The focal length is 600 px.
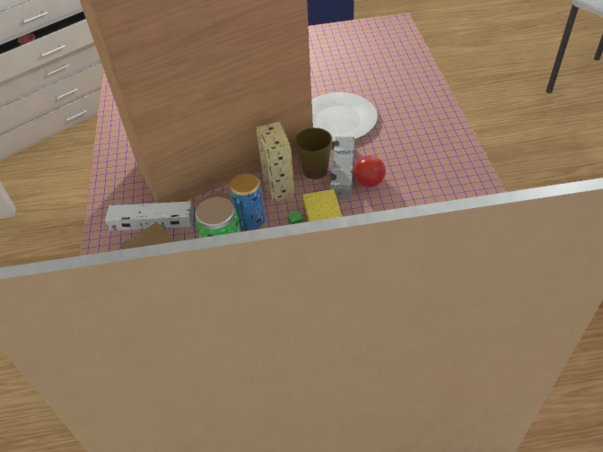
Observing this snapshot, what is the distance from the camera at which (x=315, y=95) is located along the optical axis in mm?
1677

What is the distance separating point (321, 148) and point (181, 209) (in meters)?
0.371

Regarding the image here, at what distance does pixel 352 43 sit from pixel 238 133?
661mm

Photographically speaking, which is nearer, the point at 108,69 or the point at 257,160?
the point at 108,69

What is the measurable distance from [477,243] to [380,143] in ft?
2.228

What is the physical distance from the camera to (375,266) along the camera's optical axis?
0.901m

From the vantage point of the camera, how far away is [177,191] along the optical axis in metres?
1.396

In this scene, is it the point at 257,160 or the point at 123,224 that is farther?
the point at 257,160

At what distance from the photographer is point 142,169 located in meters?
1.428

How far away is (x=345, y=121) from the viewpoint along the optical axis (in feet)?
5.207

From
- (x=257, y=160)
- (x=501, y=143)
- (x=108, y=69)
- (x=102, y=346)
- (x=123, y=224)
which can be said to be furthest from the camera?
(x=501, y=143)

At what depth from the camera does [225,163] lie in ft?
4.635

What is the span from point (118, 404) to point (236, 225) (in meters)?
0.422

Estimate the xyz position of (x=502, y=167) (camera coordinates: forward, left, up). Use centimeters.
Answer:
(247.7, -83.1, 24.3)

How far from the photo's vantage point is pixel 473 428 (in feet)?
4.737

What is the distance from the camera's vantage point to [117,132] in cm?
161.6

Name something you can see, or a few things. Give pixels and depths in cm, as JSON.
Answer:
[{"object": "jar", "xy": [216, 217], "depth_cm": 123.8}, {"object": "box", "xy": [149, 215], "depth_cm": 135.1}, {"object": "can", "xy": [248, 201], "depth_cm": 127.9}]

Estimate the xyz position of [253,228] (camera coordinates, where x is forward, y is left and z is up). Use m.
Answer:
(1.345, 0.109, -0.005)
